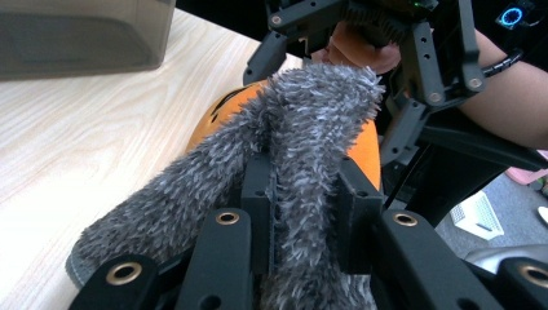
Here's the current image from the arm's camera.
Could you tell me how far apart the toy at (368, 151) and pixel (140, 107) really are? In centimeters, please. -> I'd say 21.9 cm.
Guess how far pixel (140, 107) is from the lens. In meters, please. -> The depth is 0.260 m.
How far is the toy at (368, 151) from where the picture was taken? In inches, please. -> 4.9 in, roughly.
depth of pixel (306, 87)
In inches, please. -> That's 4.1 in.
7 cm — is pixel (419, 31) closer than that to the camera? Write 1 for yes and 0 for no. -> 0
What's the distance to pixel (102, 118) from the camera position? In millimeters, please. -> Approximately 237 mm.
